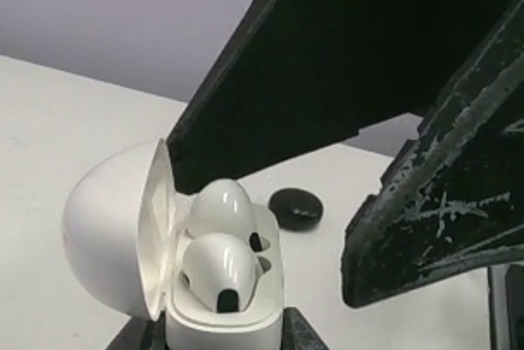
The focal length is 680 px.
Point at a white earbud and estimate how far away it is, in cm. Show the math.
Location: (218, 261)
Opposite edges: (183, 272), (259, 272)
Span in the image = 259 − 183 = 76 px
Real span ≈ 1.3 cm
Depth = focal length × real span ÷ span in the image = 680 × 1.3 ÷ 76 = 11.6 cm
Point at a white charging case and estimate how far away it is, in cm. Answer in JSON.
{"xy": [126, 238], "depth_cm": 11.0}
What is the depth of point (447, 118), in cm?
10.7
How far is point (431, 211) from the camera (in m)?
0.108
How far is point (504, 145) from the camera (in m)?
0.111
